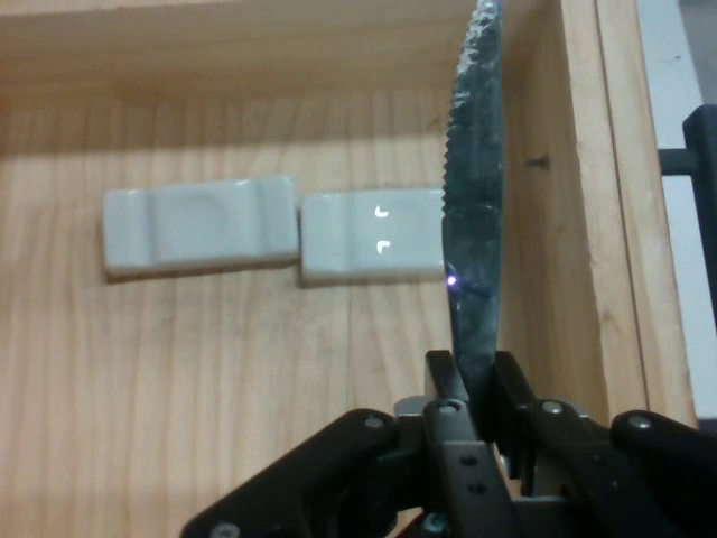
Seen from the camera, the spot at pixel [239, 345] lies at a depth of 35.5 cm.
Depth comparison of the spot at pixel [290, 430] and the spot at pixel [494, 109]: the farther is the spot at pixel [290, 430].
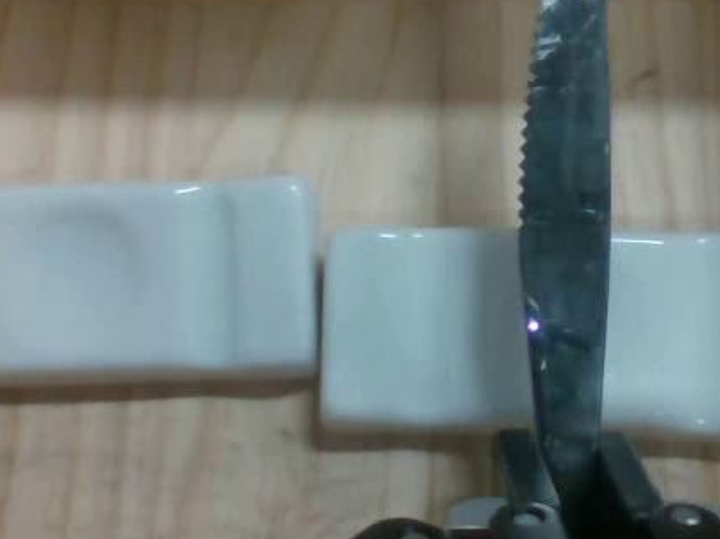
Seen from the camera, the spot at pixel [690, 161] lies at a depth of 24.1 cm.
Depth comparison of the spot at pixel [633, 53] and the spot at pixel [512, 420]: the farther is the spot at pixel [633, 53].
